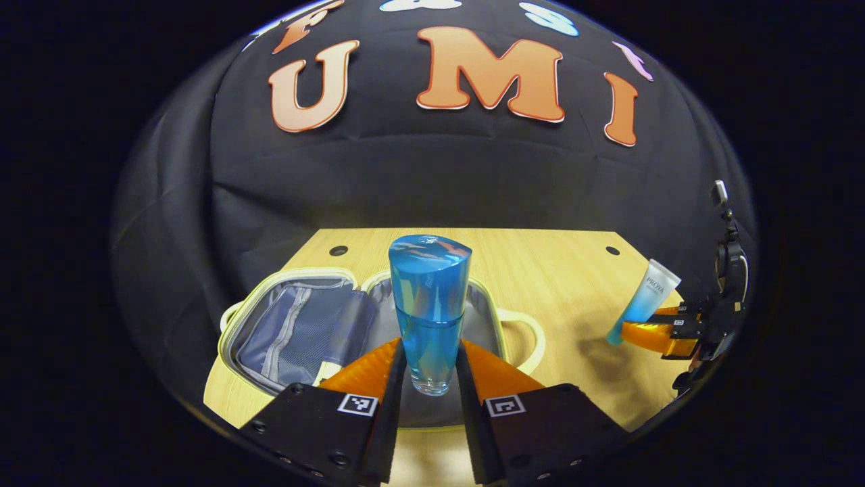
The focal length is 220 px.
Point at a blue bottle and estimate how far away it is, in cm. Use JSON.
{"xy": [430, 259], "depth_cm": 9.1}
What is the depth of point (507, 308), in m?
0.420
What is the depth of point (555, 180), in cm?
56.3
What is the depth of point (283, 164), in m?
0.527
